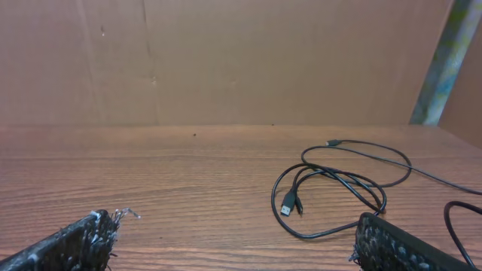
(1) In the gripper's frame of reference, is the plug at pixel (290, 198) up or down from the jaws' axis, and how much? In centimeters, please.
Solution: 17.2 cm down
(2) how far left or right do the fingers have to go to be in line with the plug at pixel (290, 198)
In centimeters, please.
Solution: 7.7 cm to the right
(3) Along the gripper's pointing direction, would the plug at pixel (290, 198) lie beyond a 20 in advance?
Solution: No
